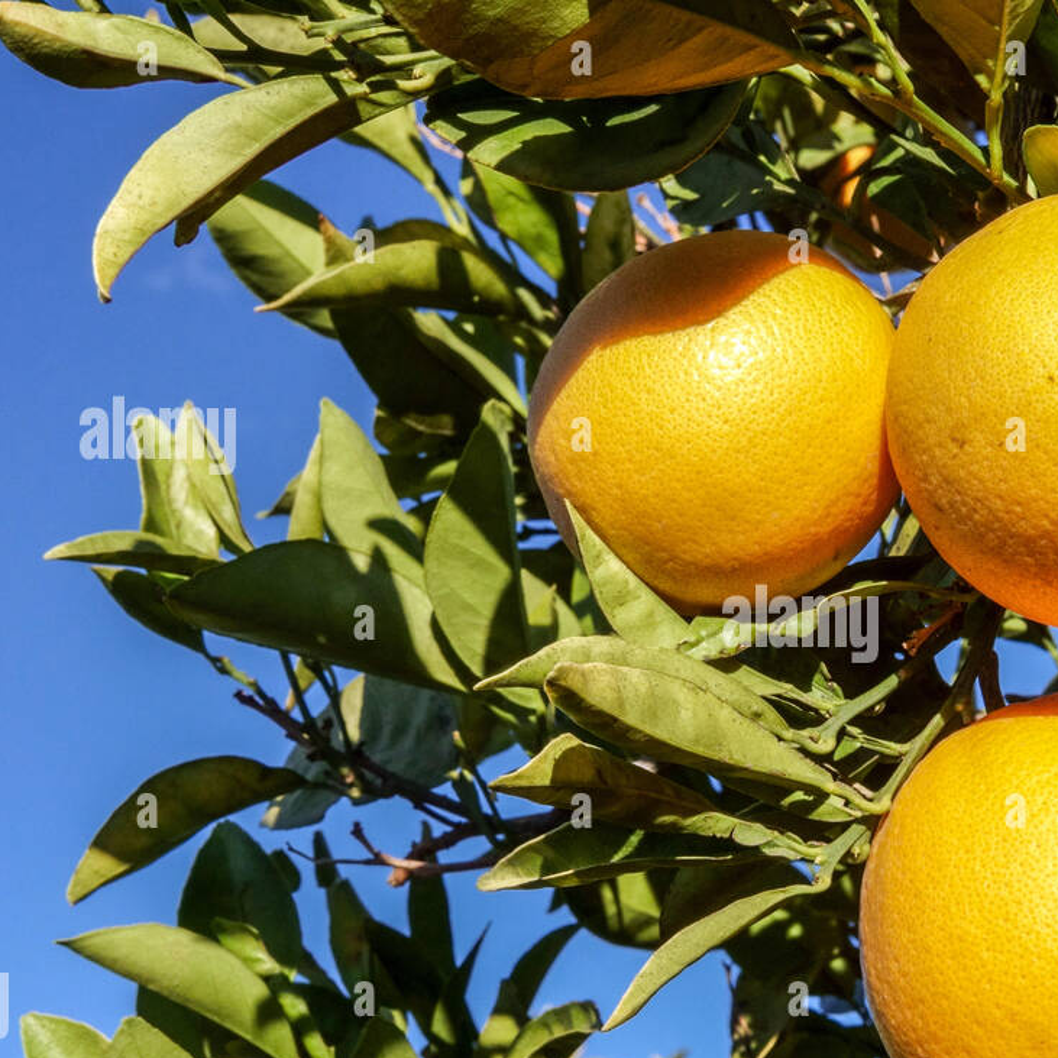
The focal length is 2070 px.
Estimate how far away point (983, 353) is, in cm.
31.5
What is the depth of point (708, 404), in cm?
34.1
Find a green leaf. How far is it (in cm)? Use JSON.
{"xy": [582, 133], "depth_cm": 34.4}
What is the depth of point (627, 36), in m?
0.306
